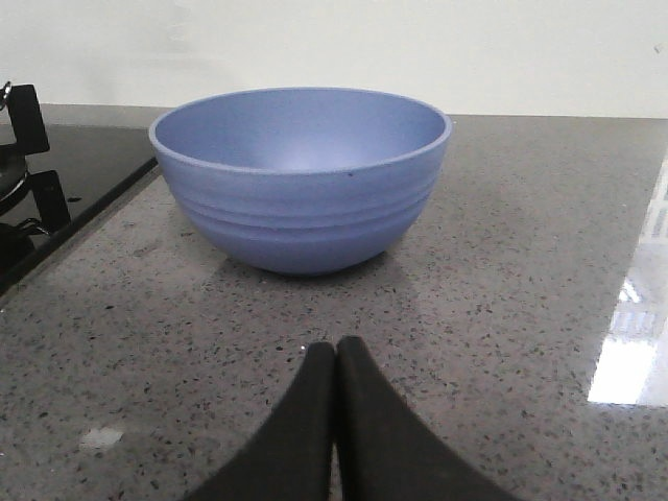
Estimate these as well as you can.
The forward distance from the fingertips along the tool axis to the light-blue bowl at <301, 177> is 94 mm.
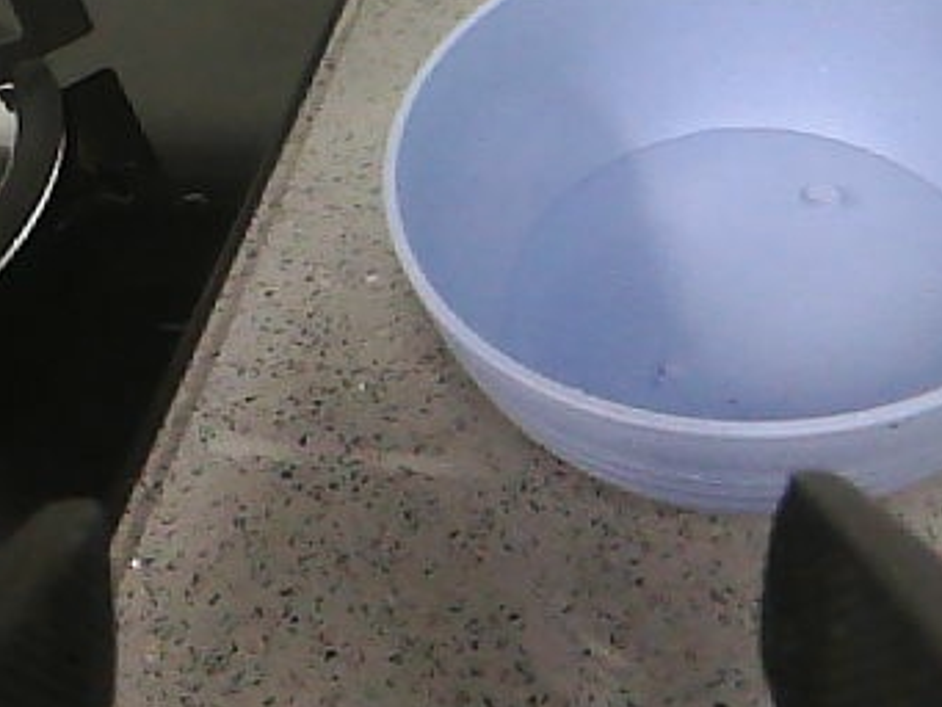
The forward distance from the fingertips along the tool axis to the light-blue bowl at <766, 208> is 217 mm.
